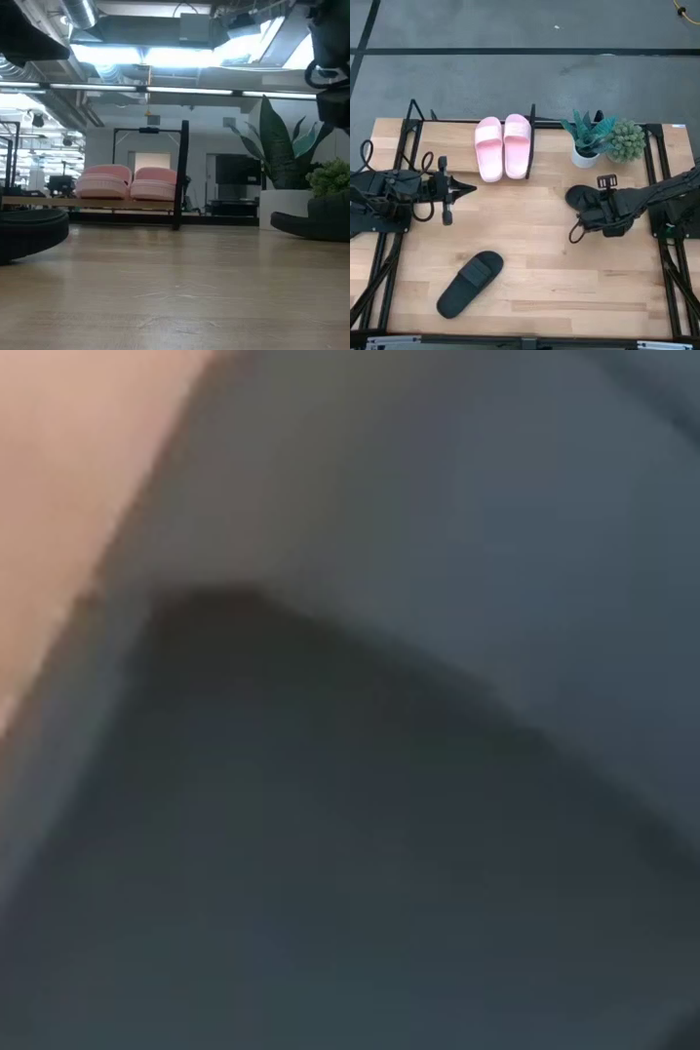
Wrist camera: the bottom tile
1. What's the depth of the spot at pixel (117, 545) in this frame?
13.2 centimeters
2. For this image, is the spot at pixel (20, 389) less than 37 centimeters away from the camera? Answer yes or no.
yes
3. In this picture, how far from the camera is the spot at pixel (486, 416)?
10.5 centimeters
